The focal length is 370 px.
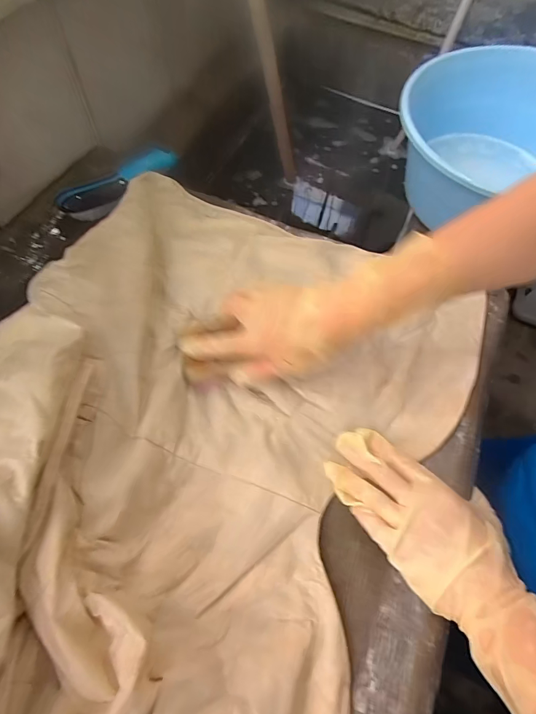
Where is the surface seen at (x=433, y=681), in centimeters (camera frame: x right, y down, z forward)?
(12.9, 25.3, 29.2)

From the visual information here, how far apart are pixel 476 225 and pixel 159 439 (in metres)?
0.33

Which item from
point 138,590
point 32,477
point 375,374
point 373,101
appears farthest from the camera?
point 373,101

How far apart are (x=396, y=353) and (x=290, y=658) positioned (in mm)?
296

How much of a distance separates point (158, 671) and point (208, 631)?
0.05 meters

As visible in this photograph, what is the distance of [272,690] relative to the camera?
10.92 inches

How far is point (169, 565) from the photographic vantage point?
319 mm

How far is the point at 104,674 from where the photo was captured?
0.818 ft

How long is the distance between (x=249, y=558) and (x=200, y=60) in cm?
79.2

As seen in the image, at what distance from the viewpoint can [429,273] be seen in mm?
304

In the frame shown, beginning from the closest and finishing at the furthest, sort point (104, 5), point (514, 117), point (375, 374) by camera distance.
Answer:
point (375, 374)
point (104, 5)
point (514, 117)

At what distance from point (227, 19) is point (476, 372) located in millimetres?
659

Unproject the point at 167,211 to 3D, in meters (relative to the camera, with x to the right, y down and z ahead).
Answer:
(-0.132, -0.192, 0.493)

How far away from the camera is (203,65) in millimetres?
681

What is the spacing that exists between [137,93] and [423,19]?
0.62 meters

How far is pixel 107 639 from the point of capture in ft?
0.87

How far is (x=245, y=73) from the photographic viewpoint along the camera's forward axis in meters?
0.71

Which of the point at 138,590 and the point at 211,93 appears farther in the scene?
the point at 211,93

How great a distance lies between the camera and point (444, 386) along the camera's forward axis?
39.3cm

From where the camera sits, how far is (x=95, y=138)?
55.2 centimetres

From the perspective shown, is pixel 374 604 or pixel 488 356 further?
pixel 488 356

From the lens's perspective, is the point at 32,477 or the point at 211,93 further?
the point at 211,93

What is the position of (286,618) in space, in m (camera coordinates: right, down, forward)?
(0.015, 0.218, 0.312)
